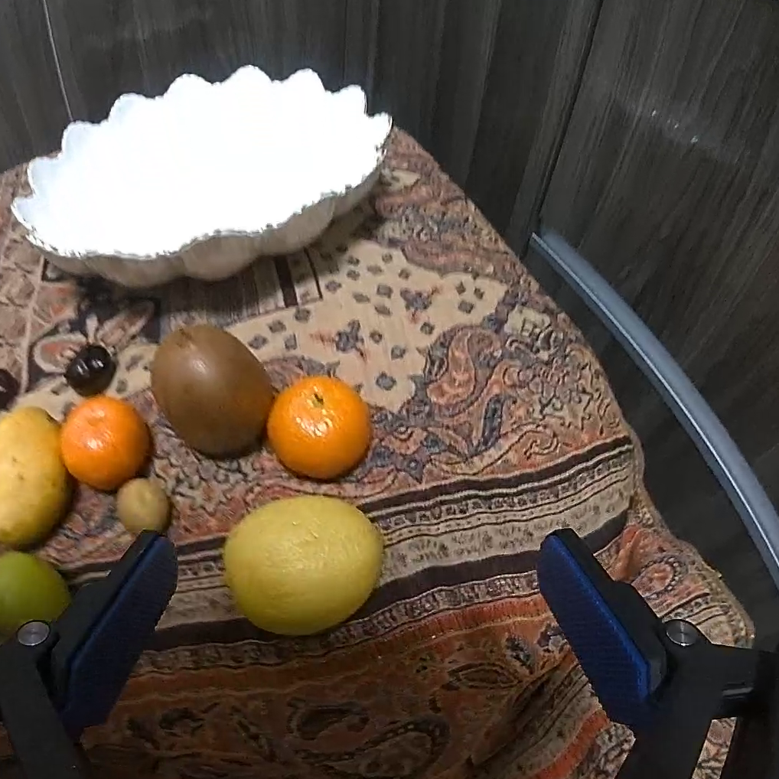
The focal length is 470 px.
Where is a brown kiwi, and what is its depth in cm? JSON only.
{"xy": [211, 388], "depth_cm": 19.2}
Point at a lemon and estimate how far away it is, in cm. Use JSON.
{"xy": [304, 561], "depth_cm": 15.7}
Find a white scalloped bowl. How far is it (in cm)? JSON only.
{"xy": [198, 180], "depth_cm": 35.7}
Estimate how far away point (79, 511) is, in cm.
20.4
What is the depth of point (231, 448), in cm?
21.4
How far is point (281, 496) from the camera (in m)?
0.219
